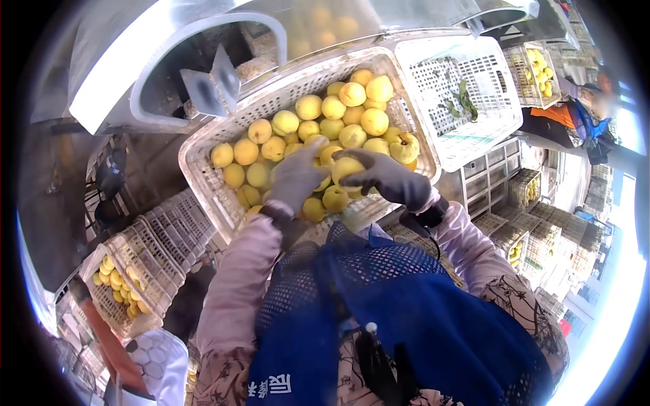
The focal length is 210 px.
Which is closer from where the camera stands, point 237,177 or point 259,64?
point 259,64

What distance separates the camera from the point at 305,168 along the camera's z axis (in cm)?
39.8

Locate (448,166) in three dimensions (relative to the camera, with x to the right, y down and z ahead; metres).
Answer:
(0.292, -0.108, 0.470)

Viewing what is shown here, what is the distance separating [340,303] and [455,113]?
0.87 meters

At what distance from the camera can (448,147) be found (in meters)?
0.62

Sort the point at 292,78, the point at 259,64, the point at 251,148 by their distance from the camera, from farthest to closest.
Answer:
1. the point at 251,148
2. the point at 292,78
3. the point at 259,64

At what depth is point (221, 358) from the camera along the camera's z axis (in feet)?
0.53

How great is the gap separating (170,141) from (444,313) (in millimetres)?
1680

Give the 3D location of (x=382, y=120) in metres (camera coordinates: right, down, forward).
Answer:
(0.118, -0.216, 0.466)

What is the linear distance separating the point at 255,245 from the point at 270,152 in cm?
30.5

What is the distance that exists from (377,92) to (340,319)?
463 mm

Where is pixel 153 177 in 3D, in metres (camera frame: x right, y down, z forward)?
(-1.067, -0.182, 0.867)

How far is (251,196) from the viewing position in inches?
21.74

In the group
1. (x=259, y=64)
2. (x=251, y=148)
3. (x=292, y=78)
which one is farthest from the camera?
(x=251, y=148)

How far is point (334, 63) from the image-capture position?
35.4cm

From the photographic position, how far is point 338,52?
0.35 m

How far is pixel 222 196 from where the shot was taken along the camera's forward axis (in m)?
0.46

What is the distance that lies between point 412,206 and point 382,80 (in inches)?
12.03

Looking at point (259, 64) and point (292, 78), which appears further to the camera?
point (292, 78)

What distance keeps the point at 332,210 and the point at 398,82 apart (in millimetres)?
365

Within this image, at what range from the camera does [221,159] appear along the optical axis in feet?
1.58

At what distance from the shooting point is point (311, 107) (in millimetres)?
497

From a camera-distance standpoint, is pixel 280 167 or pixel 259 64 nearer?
pixel 259 64
